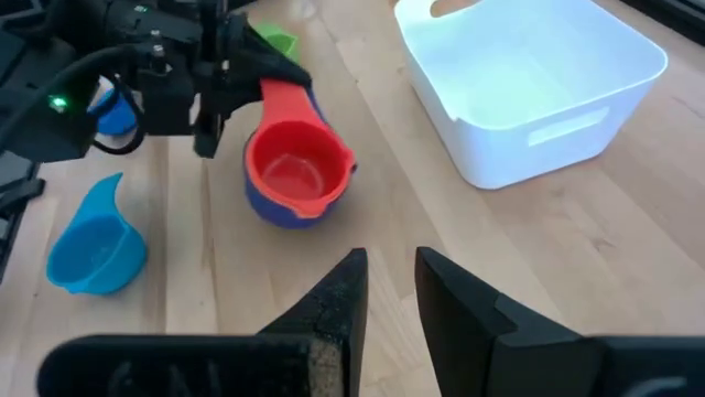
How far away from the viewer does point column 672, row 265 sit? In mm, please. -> 227 millimetres
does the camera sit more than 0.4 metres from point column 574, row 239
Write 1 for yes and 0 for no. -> 0
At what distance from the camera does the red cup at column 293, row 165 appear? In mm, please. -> 286 millimetres
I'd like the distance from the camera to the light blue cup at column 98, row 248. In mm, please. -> 329 millimetres
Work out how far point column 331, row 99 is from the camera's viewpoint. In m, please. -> 0.397 metres
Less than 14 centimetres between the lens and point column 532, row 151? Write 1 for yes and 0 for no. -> 0
